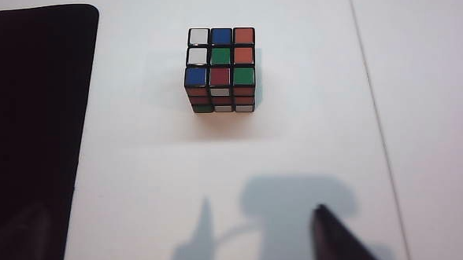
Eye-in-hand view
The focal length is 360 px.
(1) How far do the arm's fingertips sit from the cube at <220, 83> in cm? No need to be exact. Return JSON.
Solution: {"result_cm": 19}
